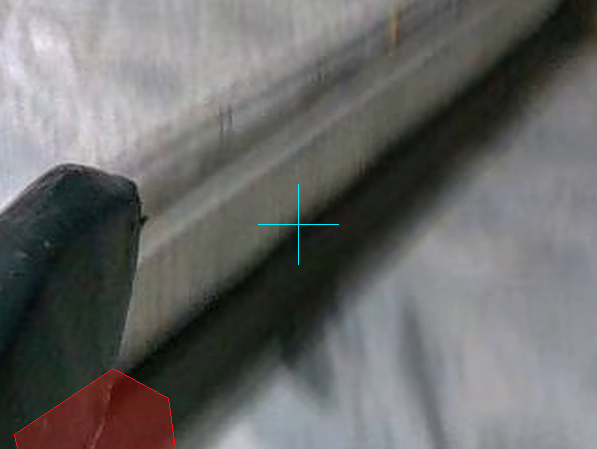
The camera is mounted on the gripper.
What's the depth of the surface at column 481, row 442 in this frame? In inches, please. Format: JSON {"result_in": 33.9}
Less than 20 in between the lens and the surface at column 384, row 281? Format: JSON {"result": false}
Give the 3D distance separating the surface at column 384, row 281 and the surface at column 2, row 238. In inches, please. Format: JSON {"result_in": 36.0}
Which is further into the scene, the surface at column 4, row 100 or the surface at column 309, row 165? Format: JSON {"result": "surface at column 309, row 165"}
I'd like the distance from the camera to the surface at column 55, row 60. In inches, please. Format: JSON {"result_in": 26.8}
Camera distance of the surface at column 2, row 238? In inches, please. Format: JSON {"result_in": 3.1}
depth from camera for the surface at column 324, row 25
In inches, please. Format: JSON {"result_in": 30.6}
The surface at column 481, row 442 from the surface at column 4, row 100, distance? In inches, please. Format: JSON {"result_in": 24.0}
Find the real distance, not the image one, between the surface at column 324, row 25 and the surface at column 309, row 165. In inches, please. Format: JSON {"result_in": 5.9}
